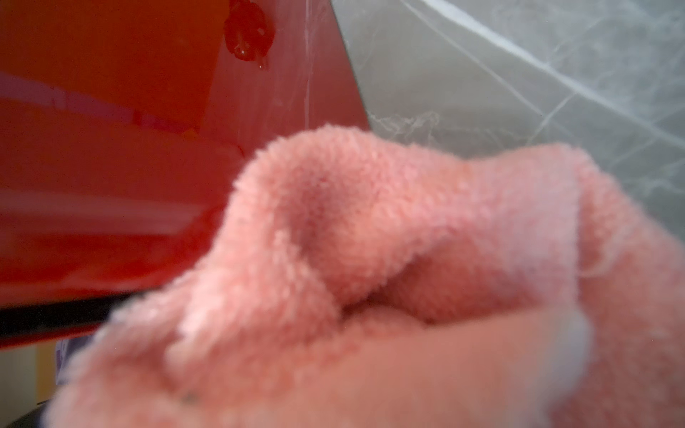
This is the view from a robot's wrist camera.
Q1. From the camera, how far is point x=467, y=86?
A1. 0.099 m

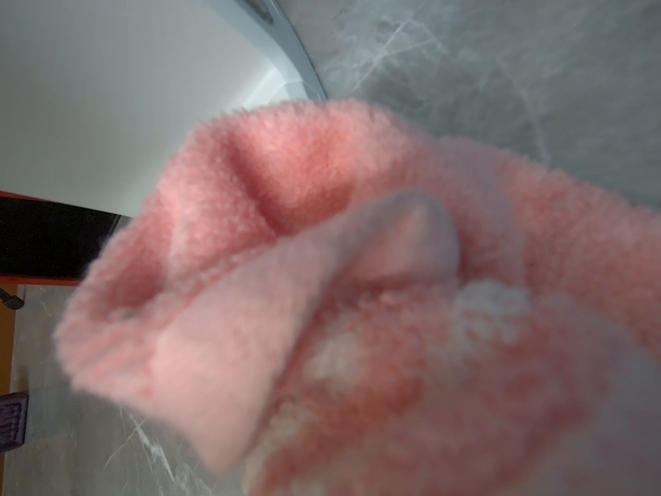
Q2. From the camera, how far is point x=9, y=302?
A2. 0.420 m

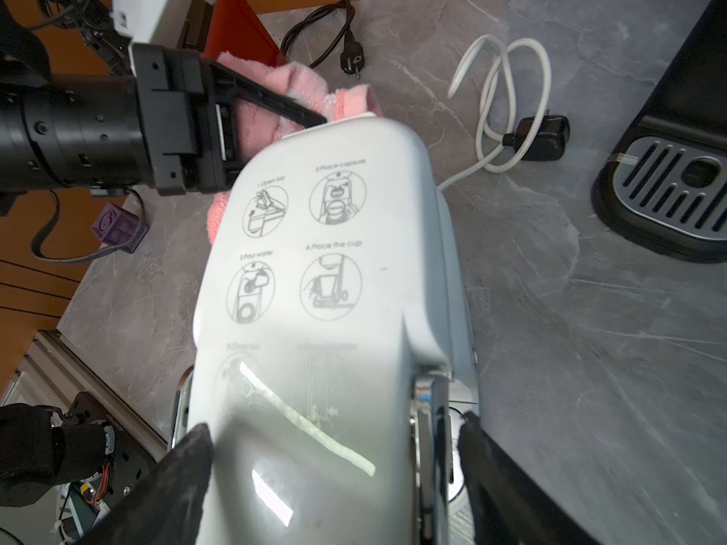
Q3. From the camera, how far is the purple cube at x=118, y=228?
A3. 0.486 m

